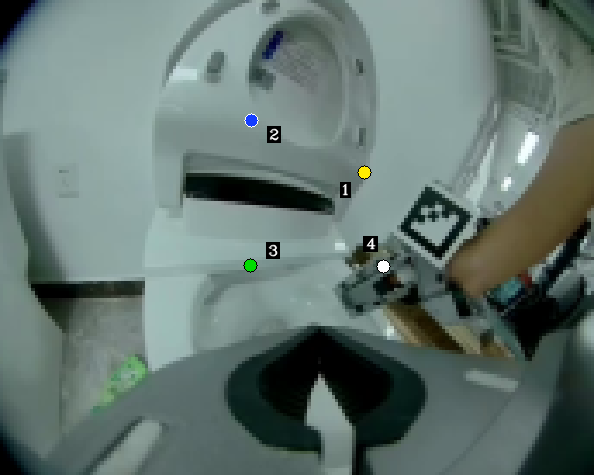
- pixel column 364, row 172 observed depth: 34 centimetres.
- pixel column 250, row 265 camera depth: 27 centimetres.
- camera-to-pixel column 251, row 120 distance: 20 centimetres.
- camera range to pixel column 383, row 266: 19 centimetres.
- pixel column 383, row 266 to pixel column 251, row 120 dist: 27 centimetres.
